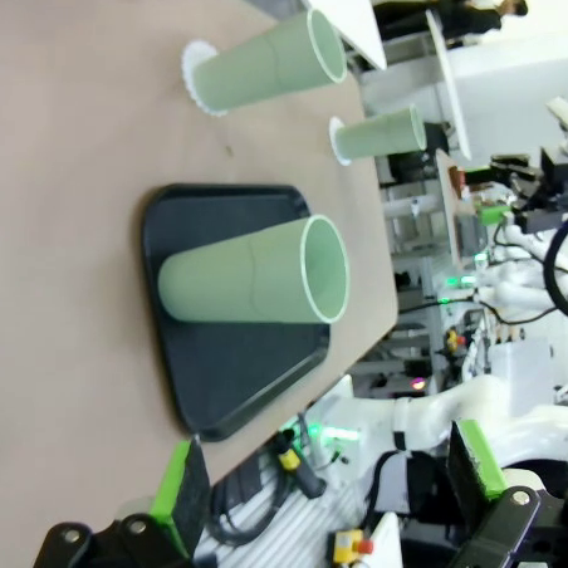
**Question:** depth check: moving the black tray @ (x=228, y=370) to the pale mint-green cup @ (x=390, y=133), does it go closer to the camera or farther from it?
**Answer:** farther

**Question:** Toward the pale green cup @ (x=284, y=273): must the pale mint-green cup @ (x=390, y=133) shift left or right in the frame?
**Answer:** left

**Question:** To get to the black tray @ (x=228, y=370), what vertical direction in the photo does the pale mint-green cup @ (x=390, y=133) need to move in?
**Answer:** down

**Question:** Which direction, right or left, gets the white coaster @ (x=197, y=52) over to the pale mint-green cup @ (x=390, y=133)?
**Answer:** right

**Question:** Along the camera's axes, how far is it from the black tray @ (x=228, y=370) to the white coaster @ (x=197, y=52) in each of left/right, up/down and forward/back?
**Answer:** 1.7 inches left, 14.7 inches up, 0.4 inches forward

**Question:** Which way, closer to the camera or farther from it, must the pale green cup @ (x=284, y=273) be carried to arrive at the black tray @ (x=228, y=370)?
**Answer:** farther

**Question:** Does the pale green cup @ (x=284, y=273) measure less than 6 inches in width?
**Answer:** yep

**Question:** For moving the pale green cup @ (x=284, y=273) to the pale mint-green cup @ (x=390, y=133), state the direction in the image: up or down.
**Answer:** up

